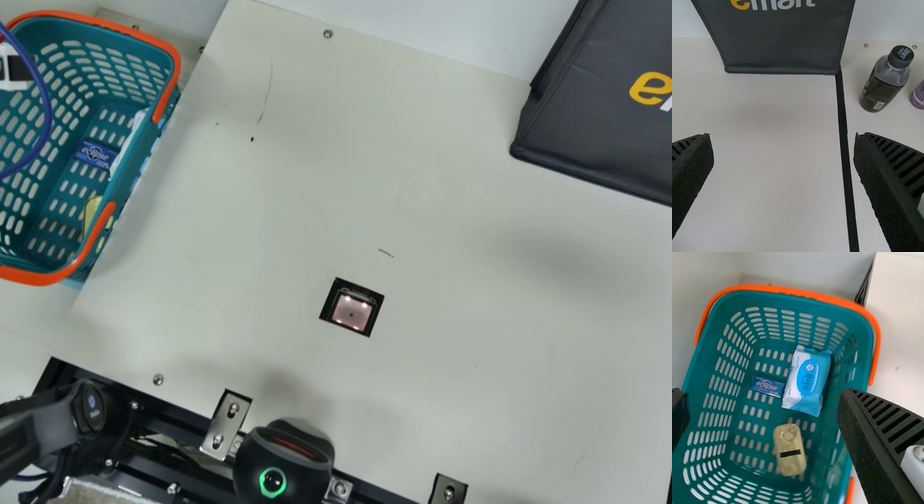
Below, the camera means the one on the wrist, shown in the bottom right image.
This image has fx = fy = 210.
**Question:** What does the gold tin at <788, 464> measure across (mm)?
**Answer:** About 56 mm, judging by the image.

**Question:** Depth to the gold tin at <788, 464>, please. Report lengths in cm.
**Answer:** I'd say 41.3 cm.

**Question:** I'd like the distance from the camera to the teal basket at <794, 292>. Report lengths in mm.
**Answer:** 337 mm, roughly.

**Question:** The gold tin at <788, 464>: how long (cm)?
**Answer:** Around 10.2 cm, longest side.

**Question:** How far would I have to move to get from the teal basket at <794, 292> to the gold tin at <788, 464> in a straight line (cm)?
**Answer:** That's roughly 32.4 cm.

